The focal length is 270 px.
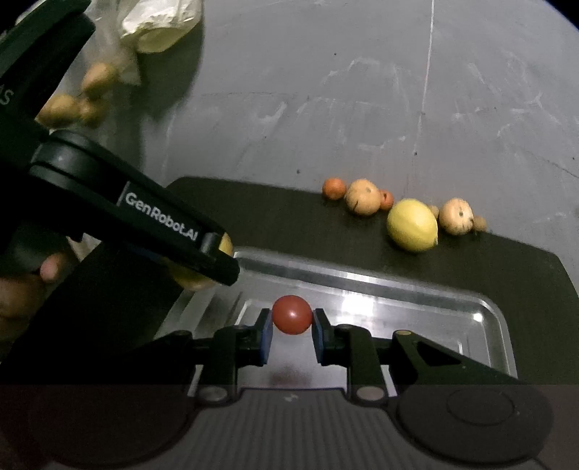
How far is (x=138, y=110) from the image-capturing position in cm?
37.3

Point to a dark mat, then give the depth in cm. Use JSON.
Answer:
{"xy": [289, 224], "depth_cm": 32.1}

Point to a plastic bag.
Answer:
[159,25]

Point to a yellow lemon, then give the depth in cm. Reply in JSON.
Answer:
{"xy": [413, 224], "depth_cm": 26.3}

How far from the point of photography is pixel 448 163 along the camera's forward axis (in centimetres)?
30.0

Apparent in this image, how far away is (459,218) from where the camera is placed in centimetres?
29.3

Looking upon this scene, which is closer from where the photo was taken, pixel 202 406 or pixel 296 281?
pixel 202 406

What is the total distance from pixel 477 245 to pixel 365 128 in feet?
0.72

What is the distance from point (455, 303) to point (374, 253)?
4.14 inches

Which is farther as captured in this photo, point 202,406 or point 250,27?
point 250,27

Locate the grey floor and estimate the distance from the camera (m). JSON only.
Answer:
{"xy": [325, 90], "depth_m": 0.294}

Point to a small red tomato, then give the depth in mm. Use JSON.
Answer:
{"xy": [291, 314], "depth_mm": 146}

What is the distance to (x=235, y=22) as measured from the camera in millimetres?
254

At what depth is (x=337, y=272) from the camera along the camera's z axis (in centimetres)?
24.1

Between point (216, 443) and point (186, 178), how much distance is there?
0.43 meters

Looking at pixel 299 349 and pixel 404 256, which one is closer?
pixel 299 349

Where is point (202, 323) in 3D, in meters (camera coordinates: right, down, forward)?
(-0.081, 0.065, 0.215)

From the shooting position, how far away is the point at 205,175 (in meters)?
0.42

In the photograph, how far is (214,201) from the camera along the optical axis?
1.161 feet

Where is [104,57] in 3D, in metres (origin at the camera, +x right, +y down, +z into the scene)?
(-0.279, -0.279, 0.237)

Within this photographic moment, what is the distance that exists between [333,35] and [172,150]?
31.9cm

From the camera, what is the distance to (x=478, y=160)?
28.1 cm

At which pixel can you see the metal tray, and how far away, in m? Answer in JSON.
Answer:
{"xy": [362, 280], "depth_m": 0.236}
